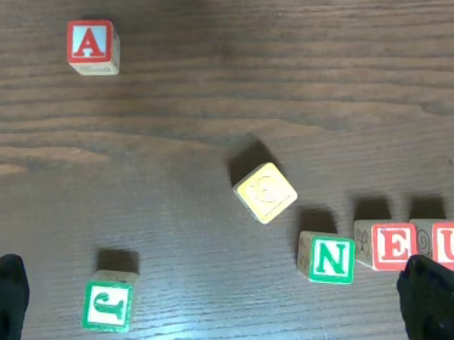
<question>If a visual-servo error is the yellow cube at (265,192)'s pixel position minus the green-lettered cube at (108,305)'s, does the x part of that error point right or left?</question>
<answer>Right</answer>
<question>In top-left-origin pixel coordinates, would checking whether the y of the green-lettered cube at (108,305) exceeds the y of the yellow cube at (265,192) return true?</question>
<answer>Yes</answer>
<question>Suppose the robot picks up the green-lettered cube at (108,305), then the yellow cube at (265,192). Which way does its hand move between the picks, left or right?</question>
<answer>Right</answer>
